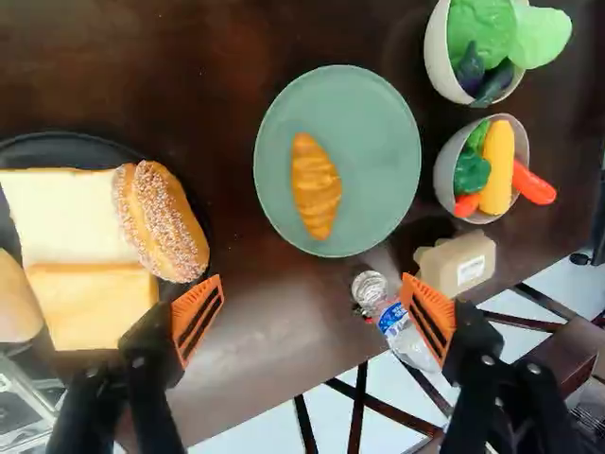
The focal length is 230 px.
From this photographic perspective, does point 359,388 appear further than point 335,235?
Yes

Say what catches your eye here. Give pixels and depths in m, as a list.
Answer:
- golden-brown croissant (316,187): 0.279 m

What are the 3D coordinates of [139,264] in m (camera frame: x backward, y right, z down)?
(-0.252, -0.192, 0.033)

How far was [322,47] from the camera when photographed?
28.1 centimetres

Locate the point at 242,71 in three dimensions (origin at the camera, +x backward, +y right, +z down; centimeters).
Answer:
(-26.2, -8.0, -19.0)

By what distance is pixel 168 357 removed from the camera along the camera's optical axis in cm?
11.4

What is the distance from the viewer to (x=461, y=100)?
30.6 centimetres

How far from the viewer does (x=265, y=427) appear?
1364 mm

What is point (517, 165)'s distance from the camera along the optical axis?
35.0 cm

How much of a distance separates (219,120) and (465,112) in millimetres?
385

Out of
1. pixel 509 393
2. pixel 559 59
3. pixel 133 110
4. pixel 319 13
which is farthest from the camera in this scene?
pixel 559 59

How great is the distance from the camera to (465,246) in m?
0.381

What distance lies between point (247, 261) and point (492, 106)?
485mm

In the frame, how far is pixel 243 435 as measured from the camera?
1.326m

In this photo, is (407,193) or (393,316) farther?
(407,193)

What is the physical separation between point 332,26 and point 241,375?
516 mm

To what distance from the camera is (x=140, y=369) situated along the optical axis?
100mm

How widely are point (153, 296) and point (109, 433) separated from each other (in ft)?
0.639
